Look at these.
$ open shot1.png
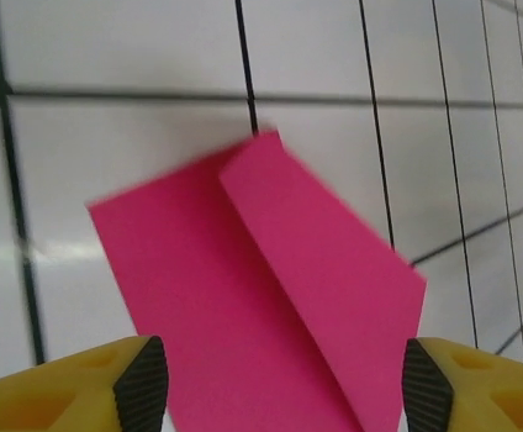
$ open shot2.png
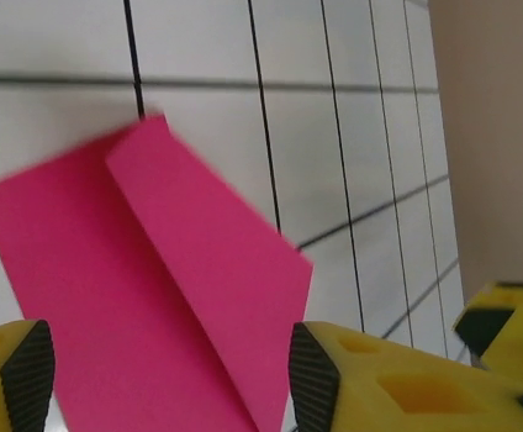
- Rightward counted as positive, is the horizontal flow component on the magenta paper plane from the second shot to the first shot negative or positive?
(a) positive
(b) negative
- (a) positive
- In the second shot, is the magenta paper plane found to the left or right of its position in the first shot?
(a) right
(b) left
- (b) left
